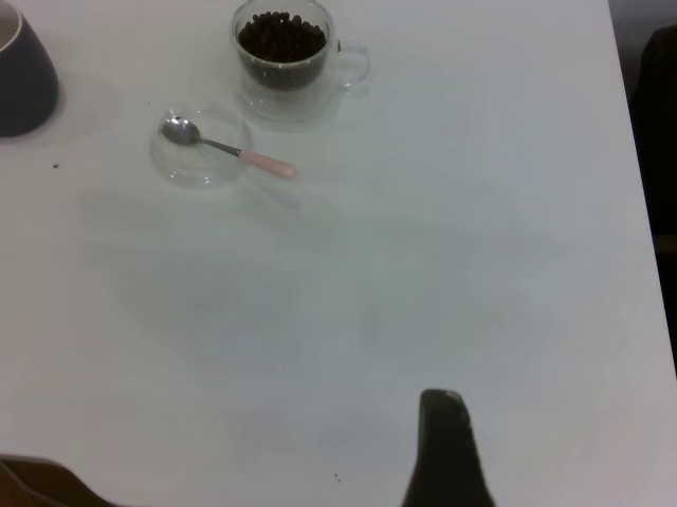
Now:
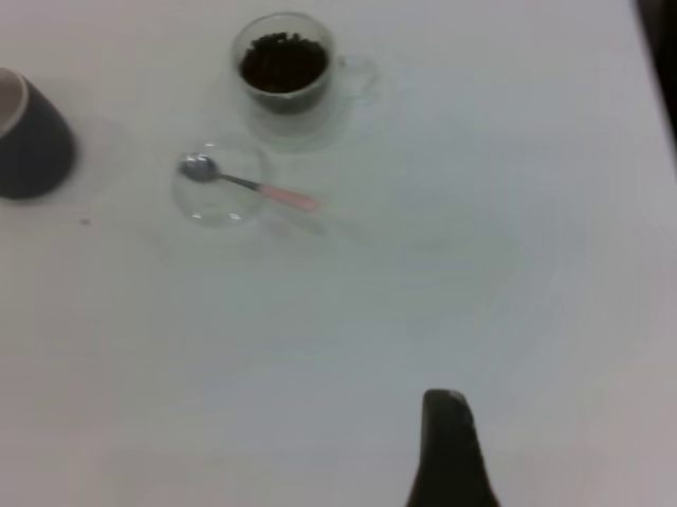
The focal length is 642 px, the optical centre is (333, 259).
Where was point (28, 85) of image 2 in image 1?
[23, 20]
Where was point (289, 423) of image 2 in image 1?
[240, 384]
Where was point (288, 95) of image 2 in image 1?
[283, 65]
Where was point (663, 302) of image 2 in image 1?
[623, 312]
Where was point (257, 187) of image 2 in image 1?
[239, 152]
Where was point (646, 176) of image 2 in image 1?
[615, 197]
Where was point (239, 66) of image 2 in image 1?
[238, 34]
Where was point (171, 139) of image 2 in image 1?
[158, 102]
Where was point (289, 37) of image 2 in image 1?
[291, 18]
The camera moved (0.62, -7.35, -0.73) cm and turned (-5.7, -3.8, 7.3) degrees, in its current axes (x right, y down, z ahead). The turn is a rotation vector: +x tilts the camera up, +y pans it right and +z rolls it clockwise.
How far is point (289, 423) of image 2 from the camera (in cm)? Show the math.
In image 1: (240, 384)
Lens distortion: small
Corrected for the turn = (240, 384) rotated by (5.7, 3.8, -7.3) degrees = (296, 326)
Disparity in y = 326 - 423 = -97 px
Pixels from centre = 326 - 259 = 67 px
Depth = (focal length · move down - pixels from centre · move ahead) / disparity = (642 · (-7.35) - 67 · (-0.73)) / (-97) = (-4718.7 - (-48.91)) / (-97) = -4669.79 / (-97) = 48.1 cm
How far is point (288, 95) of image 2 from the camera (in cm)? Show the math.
In image 1: (283, 65)
Lens distortion: small
Corrected for the turn = (283, 65) rotated by (5.7, 3.8, -7.3) degrees = (295, 0)
Disparity in y = 0 - 95 = -95 px
Pixels from centre = 0 - 259 = -259 px
Depth = (focal length · move down - pixels from centre · move ahead) / disparity = (642 · (-7.35) - (-259) · (-0.73)) / (-95) = (-4718.7 - 189.07) / (-95) = -4907.77 / (-95) = 51.7 cm
